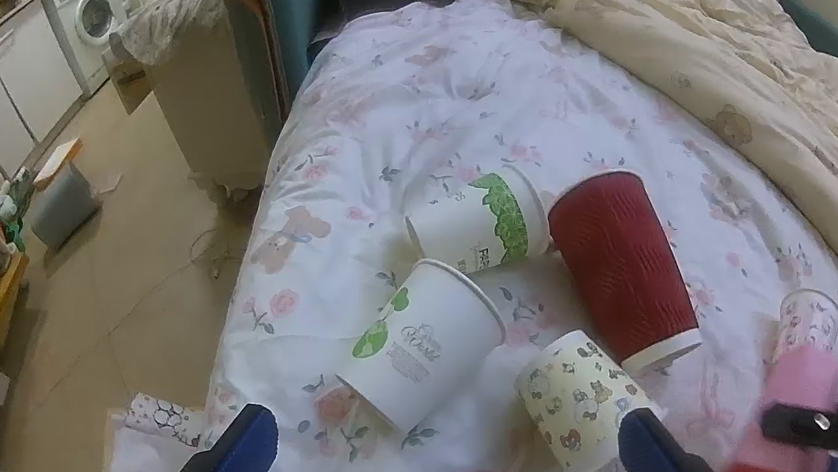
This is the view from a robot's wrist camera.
[INFO] range the white cup at <438, 327> to the patterned cup at <573, 389> (centimeters): 8
[INFO] length estimate for the white cup at <438, 327> (centimeters): 8
[INFO] the white cup at <438, 327> width (centimeters): 6
[INFO] the patterned cup at <573, 389> camera depth (centimeters): 19
